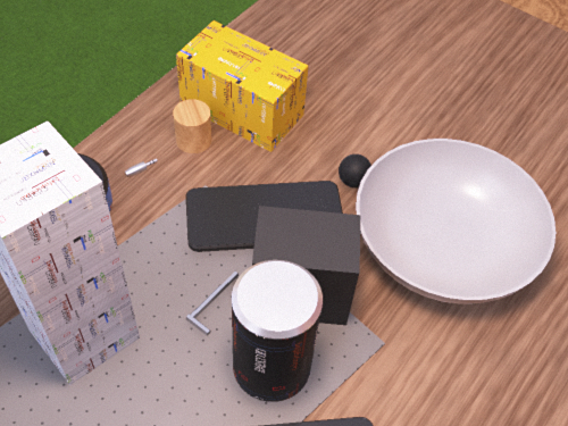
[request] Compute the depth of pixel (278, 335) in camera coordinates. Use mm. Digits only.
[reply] 519
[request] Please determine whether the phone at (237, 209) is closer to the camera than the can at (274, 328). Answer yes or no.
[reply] no
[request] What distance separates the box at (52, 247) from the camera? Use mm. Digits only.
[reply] 481
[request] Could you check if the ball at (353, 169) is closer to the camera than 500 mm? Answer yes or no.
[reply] no
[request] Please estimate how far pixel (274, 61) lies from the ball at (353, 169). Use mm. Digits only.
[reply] 136
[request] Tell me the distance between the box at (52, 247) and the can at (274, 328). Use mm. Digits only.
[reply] 158
